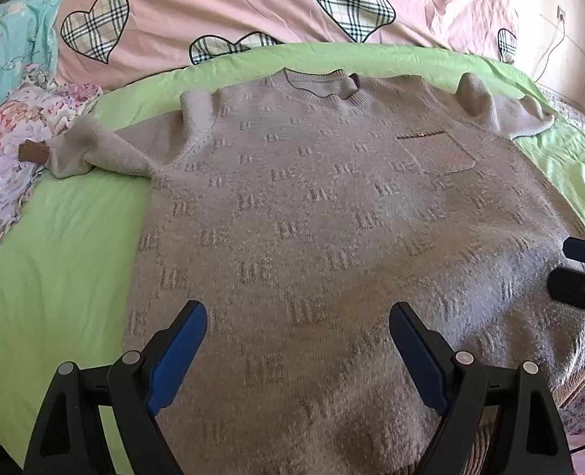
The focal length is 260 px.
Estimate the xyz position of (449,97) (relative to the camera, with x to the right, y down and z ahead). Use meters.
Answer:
(0.275, -0.245, 0.349)

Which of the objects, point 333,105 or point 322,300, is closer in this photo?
point 322,300

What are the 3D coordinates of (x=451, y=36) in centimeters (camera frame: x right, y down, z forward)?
(43.0, -54.8, 45.0)

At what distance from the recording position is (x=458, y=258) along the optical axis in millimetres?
161

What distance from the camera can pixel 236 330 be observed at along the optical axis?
0.525ft

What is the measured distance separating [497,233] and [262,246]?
201mm

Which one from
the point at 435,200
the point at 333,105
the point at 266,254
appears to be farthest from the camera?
the point at 333,105

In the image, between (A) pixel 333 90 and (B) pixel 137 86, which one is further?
(B) pixel 137 86

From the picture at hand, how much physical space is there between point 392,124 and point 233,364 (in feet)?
1.13

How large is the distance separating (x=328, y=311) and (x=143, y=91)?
52.9cm

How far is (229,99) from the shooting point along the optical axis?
1.126 ft

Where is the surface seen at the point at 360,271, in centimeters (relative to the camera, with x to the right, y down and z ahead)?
(4.9, 2.5, 18.5)

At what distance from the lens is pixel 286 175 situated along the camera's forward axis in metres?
0.26

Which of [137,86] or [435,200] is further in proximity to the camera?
[137,86]

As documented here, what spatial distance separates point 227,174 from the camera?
0.861 ft

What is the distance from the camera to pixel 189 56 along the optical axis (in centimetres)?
44.0

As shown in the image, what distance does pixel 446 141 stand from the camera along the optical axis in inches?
11.08

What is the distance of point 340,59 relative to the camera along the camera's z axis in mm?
444

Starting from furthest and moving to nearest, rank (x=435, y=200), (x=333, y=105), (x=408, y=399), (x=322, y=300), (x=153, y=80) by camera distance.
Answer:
(x=153, y=80), (x=333, y=105), (x=435, y=200), (x=322, y=300), (x=408, y=399)

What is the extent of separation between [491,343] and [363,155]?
22.7 centimetres

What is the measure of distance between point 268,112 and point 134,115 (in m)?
0.25

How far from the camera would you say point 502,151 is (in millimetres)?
250

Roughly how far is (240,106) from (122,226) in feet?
0.76
